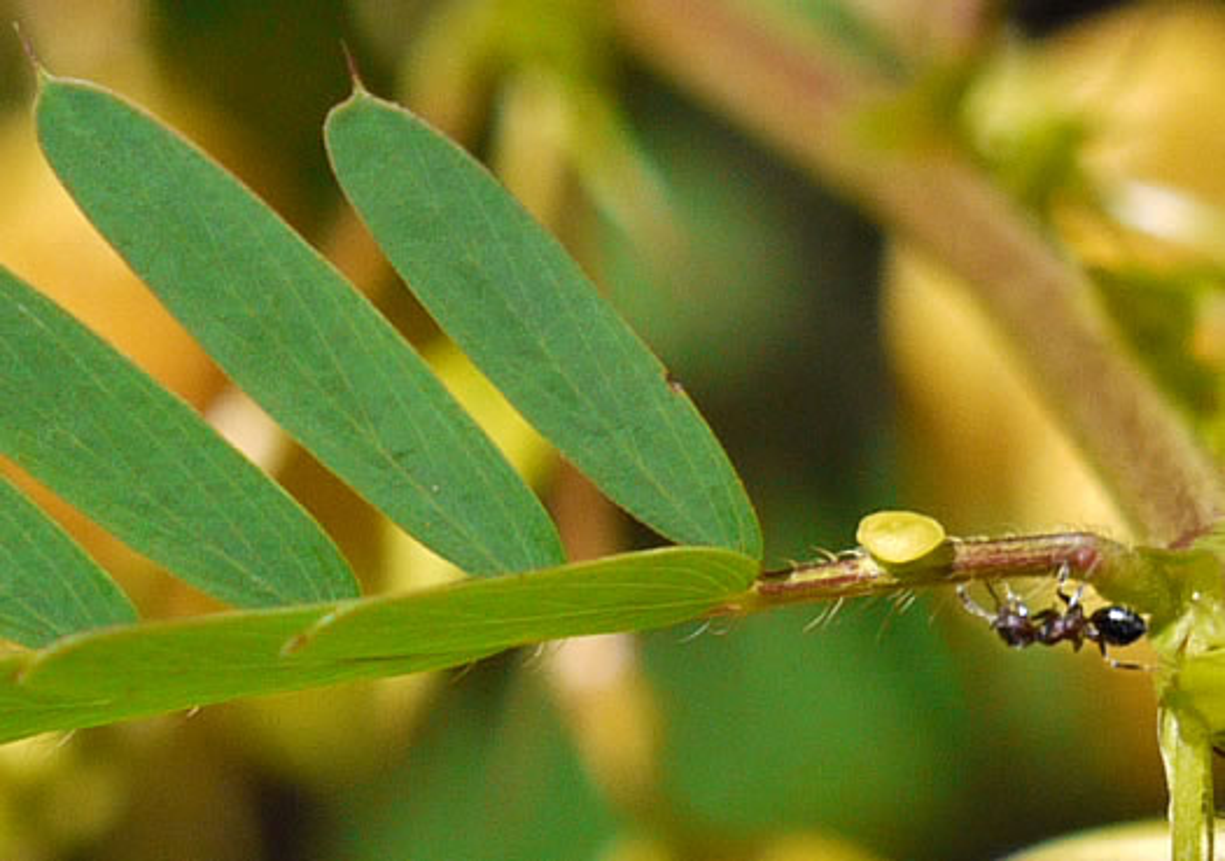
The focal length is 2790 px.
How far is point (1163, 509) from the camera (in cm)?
6.0
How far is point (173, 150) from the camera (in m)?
0.05
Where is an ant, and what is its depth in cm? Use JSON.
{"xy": [1060, 621], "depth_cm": 5.6}
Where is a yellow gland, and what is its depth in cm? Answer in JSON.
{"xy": [899, 537], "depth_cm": 5.0}
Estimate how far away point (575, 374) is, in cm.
5.2
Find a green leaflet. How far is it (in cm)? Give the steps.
Location: (295, 330)
Edge pixels: (43, 87), (533, 568)
Size in the image = √((533 - 43)² + (568 - 87)²) = 687 px
True size ≈ 1.3 cm
Distance from the camera = focal length × true size / size in the image = 2790 × 1.3 / 687 = 5.3 cm
